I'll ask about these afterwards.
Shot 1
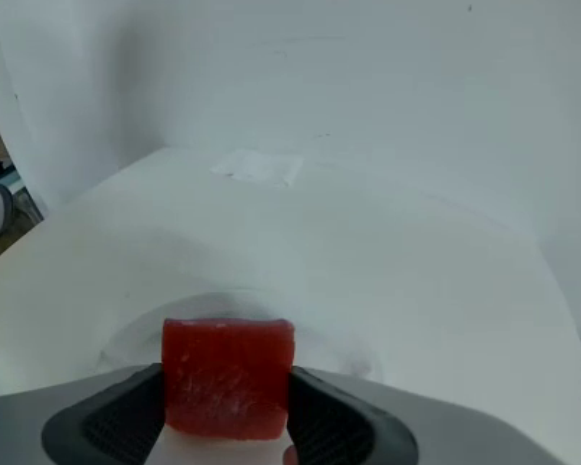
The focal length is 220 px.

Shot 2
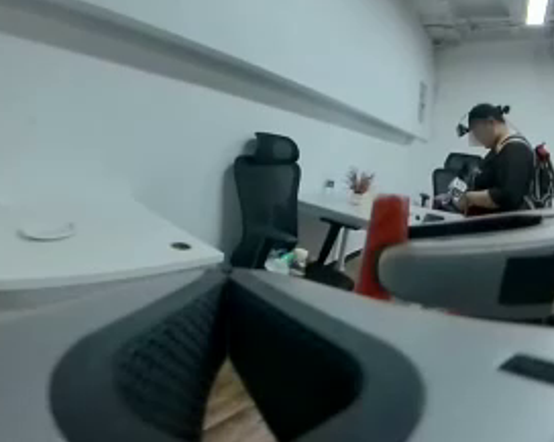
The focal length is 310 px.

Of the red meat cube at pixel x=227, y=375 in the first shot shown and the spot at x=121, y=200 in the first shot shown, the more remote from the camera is the spot at x=121, y=200 in the first shot shown.
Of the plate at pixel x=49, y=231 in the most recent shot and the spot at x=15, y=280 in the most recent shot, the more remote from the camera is the plate at pixel x=49, y=231 in the most recent shot.
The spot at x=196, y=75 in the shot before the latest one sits 0.326 metres from the camera.
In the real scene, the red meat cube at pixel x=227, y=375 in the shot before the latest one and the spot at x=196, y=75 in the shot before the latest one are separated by 0.445 metres, point to point.
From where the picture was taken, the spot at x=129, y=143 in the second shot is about 1.158 metres away.
